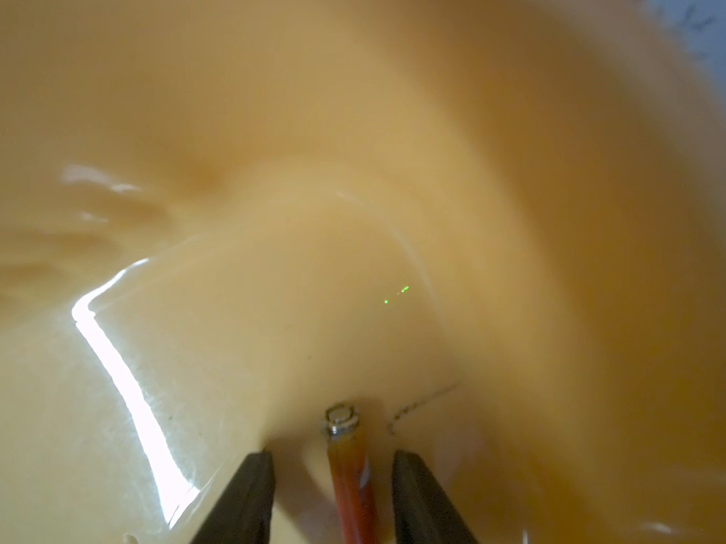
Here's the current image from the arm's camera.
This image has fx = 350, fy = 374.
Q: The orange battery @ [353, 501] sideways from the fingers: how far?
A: Right by 0.2 inches.
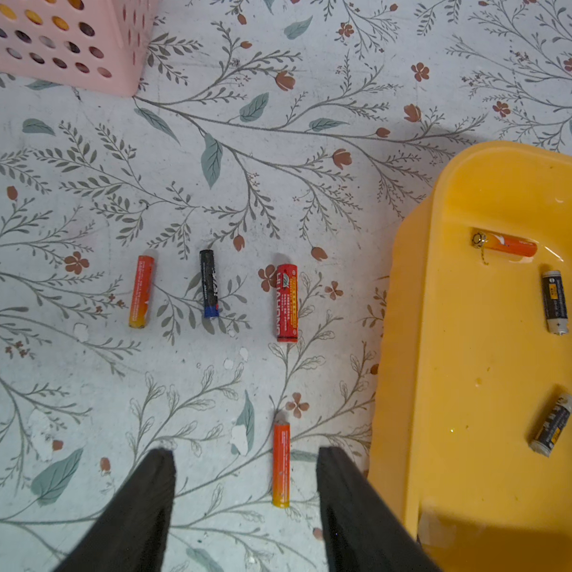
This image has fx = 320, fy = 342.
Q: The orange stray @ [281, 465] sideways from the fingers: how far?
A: Right by 0.6 inches.
